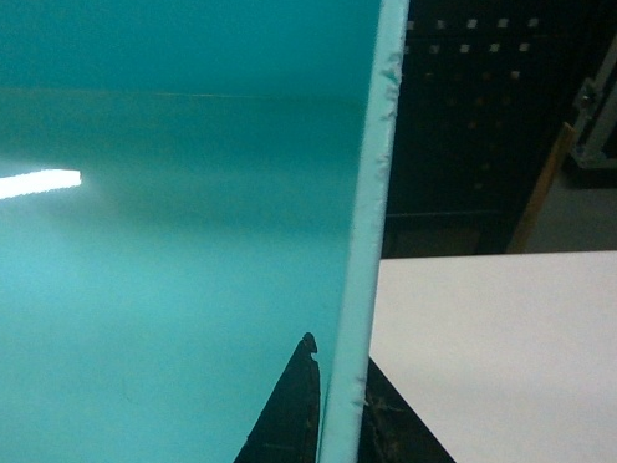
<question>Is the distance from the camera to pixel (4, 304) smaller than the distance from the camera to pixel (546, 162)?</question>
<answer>Yes</answer>
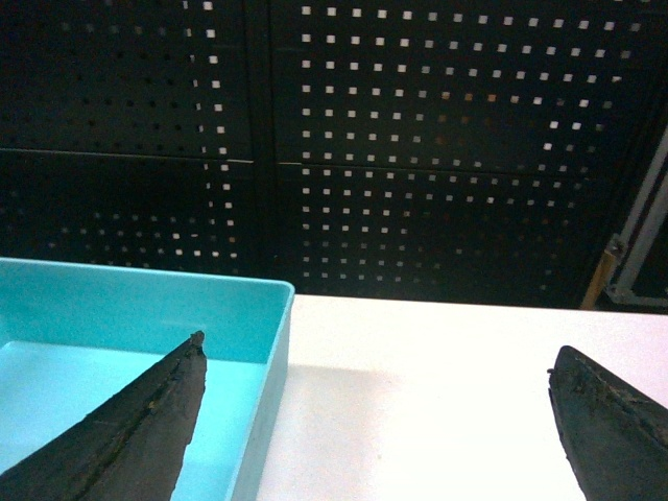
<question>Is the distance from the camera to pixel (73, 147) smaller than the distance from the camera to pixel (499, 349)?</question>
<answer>No</answer>
